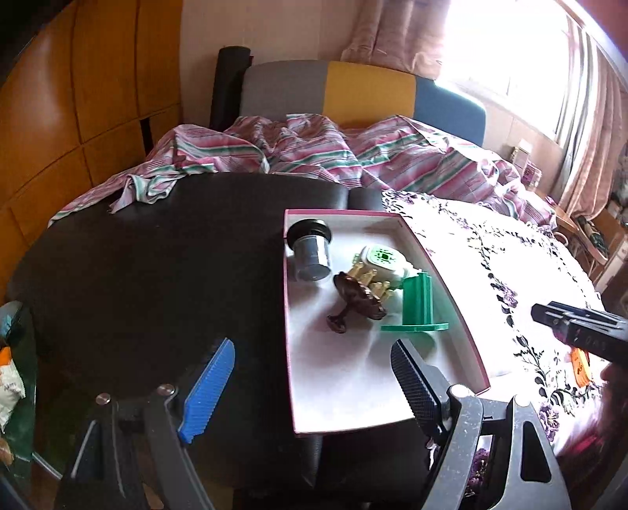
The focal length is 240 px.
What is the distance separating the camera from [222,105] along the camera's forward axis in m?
0.890

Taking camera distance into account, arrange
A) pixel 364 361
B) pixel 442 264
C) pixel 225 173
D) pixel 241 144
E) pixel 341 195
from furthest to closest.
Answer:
1. pixel 241 144
2. pixel 225 173
3. pixel 341 195
4. pixel 442 264
5. pixel 364 361

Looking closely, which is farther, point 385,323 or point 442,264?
point 442,264

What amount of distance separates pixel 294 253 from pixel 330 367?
0.131m

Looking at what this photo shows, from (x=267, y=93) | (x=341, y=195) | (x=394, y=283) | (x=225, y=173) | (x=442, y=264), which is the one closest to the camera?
(x=394, y=283)

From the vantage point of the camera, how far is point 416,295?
0.752 feet

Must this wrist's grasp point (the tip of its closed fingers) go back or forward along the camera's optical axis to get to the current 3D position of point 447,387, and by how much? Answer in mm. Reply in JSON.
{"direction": "back", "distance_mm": 59}

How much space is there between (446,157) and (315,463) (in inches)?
30.91

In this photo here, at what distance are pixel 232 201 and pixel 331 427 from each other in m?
0.412

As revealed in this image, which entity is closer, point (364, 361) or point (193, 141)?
point (364, 361)

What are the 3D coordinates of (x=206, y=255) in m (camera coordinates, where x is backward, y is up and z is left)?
(-0.327, 0.028, 0.153)

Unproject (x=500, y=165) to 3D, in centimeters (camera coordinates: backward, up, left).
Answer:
(-59.7, 38.7, -67.0)

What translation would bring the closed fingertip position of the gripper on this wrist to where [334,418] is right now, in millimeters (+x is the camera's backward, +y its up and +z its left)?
(-50, -89, -20)

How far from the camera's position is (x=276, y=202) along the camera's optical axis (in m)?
0.440

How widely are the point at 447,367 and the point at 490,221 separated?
1.529 feet

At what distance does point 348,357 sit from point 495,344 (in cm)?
20.7

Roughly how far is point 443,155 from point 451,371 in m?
0.656

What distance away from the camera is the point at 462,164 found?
0.562 metres

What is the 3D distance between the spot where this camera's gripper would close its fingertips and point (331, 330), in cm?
11.8

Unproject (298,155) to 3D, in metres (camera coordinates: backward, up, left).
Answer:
(-0.645, 0.349, 0.038)

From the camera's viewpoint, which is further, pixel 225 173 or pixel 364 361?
pixel 225 173

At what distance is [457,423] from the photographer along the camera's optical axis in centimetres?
5.2

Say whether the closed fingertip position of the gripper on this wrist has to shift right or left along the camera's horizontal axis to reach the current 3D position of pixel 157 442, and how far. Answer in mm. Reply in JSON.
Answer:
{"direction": "left", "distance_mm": 42}

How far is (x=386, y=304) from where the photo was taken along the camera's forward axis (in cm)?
26.8

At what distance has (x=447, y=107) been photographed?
2.408 ft

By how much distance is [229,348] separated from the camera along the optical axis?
106mm

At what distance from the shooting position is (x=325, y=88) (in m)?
0.777
